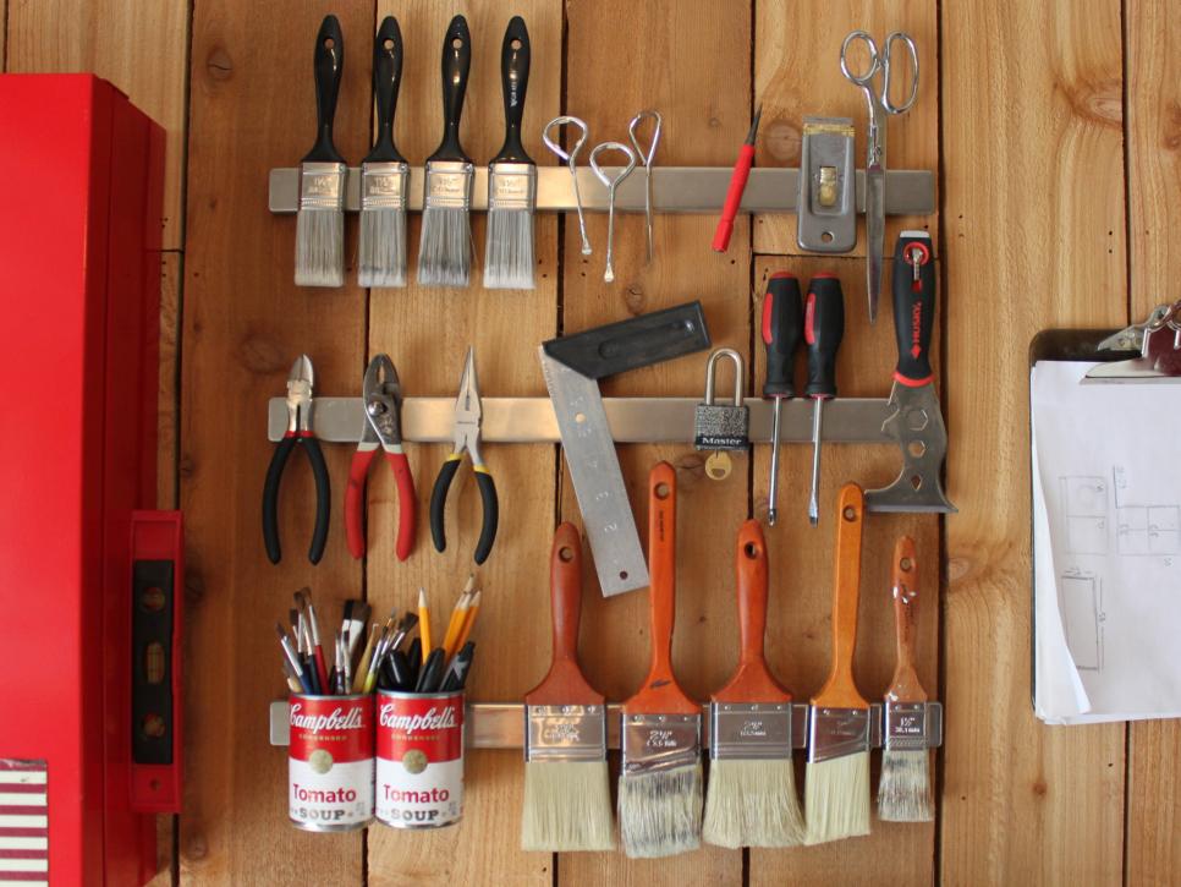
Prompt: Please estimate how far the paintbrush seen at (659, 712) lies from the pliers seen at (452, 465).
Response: 0.25 m

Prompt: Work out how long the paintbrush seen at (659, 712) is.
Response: 0.30 m

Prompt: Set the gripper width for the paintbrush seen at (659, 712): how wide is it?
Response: 0.06 m

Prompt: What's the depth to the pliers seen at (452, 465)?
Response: 1.22 m

